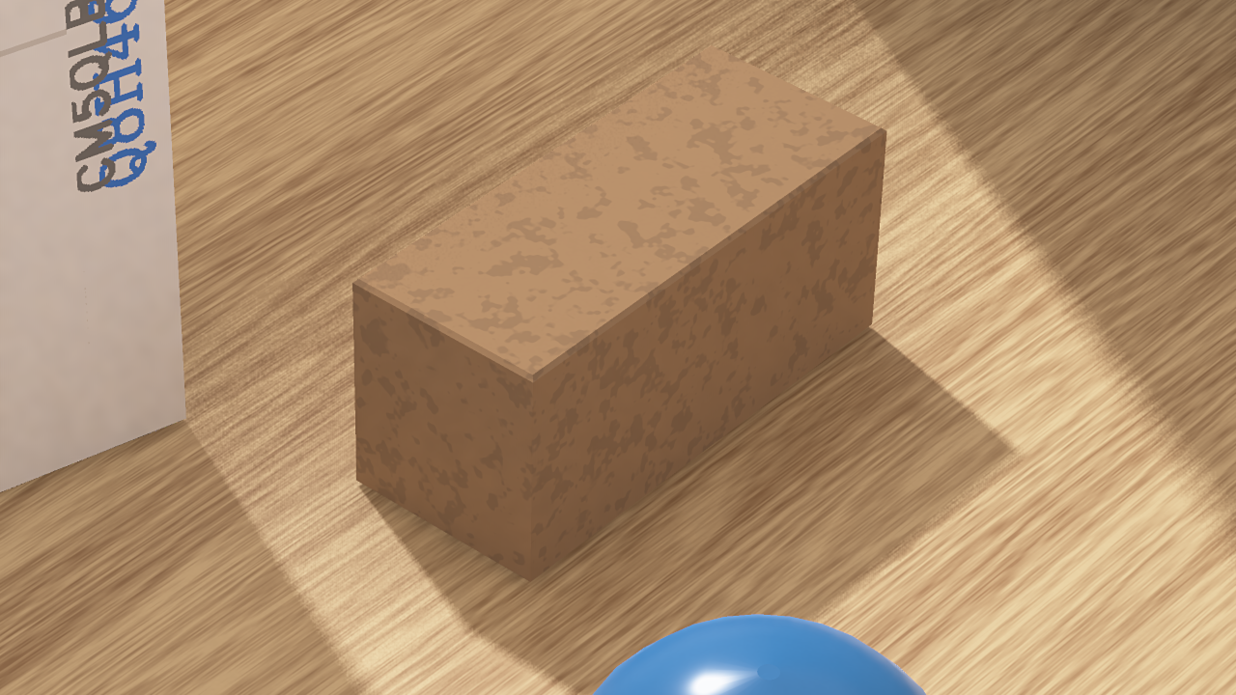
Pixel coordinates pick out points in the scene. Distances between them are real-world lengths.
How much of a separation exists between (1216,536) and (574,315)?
12.5 cm

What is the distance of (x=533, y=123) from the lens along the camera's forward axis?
0.85 meters

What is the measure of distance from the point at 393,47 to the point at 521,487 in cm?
17.0

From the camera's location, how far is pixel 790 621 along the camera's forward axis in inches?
25.17

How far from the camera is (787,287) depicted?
76.5 centimetres

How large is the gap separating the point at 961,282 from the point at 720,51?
6.8cm

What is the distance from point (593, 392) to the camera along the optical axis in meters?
0.73

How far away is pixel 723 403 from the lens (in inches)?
30.11

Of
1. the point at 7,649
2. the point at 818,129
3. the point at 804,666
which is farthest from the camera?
the point at 818,129

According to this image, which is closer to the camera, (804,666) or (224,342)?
(804,666)

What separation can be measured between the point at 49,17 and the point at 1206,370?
23.3 centimetres

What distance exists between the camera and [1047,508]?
75.7 cm

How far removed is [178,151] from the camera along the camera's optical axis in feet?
2.75

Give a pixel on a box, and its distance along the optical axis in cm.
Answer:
(615,309), 72.4 cm

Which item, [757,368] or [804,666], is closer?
[804,666]

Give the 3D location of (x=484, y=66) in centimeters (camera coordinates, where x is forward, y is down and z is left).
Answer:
(86.4, -5.8, 2.8)

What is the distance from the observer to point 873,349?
0.79 m

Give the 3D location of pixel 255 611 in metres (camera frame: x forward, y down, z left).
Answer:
(0.731, 0.046, 0.063)
